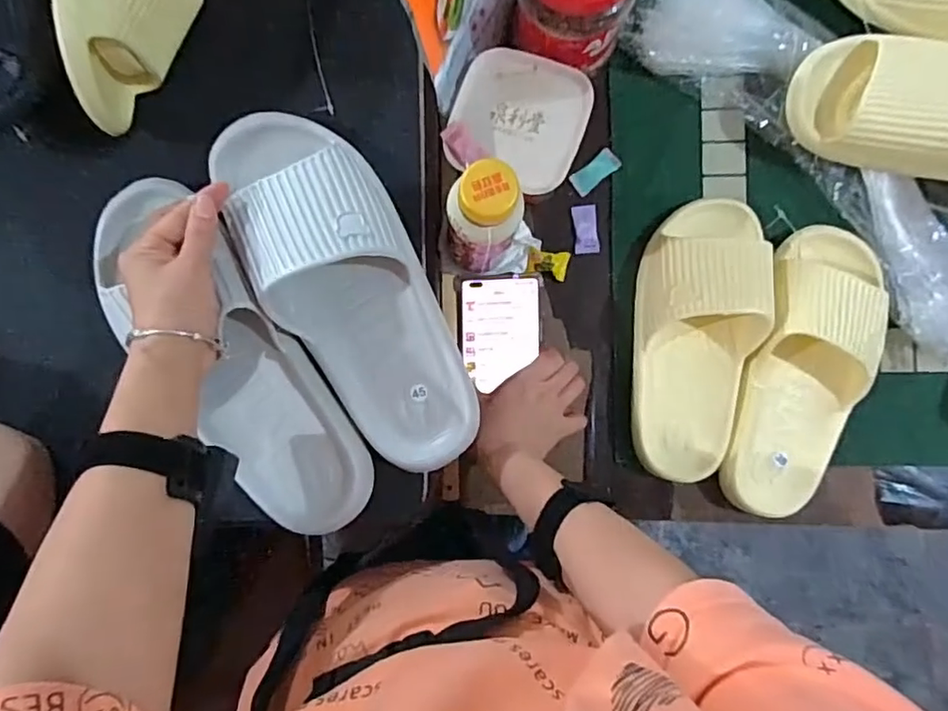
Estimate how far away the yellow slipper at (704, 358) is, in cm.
50.4
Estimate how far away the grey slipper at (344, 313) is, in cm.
42.5
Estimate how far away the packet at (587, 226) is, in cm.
55.5
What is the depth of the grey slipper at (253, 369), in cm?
42.9
